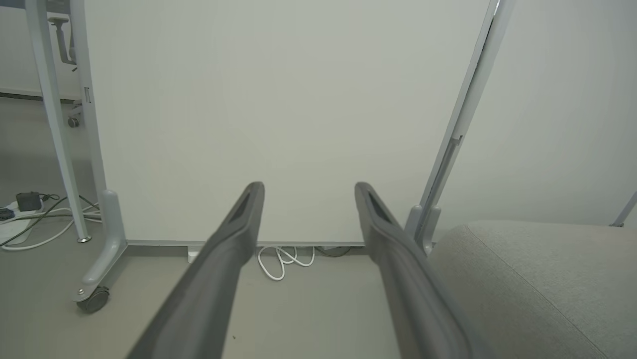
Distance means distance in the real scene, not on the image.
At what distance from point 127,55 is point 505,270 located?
931 mm

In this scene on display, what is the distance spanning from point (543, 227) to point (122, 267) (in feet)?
3.85

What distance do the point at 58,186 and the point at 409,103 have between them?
1514mm

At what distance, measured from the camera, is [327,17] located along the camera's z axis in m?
0.59

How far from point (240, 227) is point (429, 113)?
30.51 inches

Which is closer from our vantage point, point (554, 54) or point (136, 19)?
point (136, 19)

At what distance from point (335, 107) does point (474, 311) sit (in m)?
0.57

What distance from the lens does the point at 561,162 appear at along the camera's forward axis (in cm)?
91.1

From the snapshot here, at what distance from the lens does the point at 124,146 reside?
62.1 centimetres

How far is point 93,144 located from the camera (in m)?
0.60

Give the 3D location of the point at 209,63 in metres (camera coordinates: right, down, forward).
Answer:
(-0.261, -0.261, 0.581)

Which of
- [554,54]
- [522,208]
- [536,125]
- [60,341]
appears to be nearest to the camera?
[60,341]

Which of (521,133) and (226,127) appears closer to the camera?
(226,127)

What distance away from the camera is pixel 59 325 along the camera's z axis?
537 mm

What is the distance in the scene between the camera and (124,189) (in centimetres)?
66.5

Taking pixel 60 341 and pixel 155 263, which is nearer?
pixel 60 341

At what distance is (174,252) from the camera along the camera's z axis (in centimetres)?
81.3

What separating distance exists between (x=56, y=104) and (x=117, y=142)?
25.6 cm

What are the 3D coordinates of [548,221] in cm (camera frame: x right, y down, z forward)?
(101.3, 22.1, 104.1)

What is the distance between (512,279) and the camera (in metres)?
0.45

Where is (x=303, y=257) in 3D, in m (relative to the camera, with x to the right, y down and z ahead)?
(-0.055, 0.311, 0.889)

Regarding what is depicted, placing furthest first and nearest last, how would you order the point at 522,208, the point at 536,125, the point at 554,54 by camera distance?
1. the point at 522,208
2. the point at 536,125
3. the point at 554,54

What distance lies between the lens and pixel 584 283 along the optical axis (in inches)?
15.74
